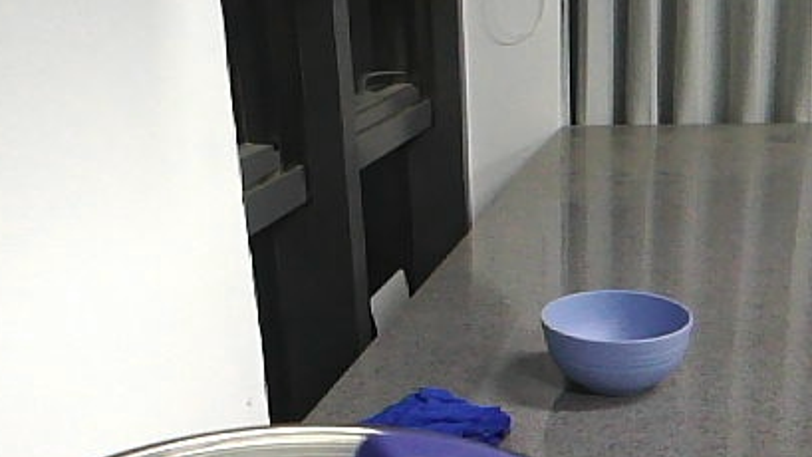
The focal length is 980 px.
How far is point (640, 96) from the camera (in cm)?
254.4
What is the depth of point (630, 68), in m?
2.532
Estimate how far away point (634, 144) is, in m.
2.293
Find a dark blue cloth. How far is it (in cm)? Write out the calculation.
Position in the image: (429, 408)
Endpoints: (393, 404), (510, 424)
Apparent size = sqrt((510 - 393)**2 + (424 - 404)**2) = 119 px
True size ~ 10.7 cm
Depth = focal length * true size / apparent size = 980 * 10.7 / 119 = 88.1 cm
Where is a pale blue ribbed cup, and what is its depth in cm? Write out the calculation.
Position in the image: (594, 348)
Endpoints: (546, 342), (687, 342)
Apparent size = 687 - 546 = 141 px
True size ~ 13.2 cm
Depth = focal length * true size / apparent size = 980 * 13.2 / 141 = 91.7 cm
